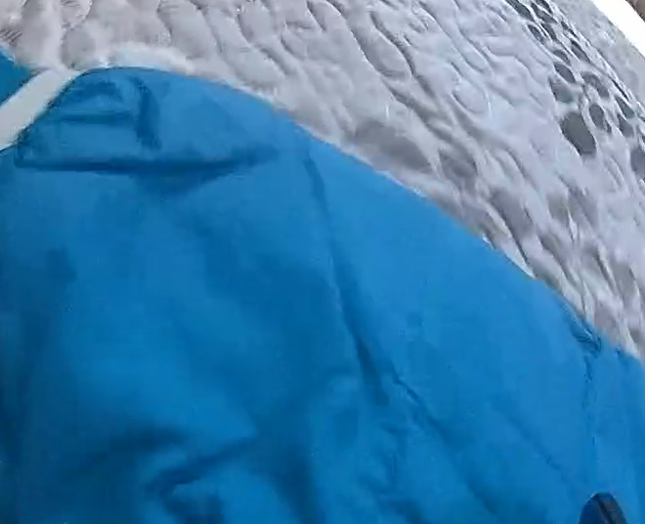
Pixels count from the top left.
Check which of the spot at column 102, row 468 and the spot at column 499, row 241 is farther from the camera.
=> The spot at column 499, row 241.
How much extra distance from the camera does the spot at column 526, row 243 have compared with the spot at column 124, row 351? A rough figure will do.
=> ~5 inches.
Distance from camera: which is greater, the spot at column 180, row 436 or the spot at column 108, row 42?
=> The spot at column 108, row 42.
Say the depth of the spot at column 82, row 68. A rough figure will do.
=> ~6 inches.
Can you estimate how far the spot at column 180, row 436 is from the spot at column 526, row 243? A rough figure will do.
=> ~7 inches.
